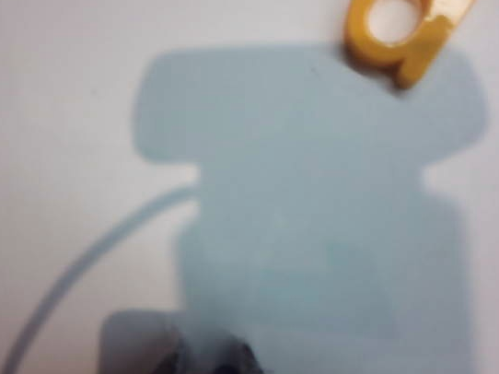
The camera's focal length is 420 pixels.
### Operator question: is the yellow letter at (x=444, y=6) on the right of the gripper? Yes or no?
yes

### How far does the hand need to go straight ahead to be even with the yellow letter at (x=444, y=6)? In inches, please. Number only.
1.5

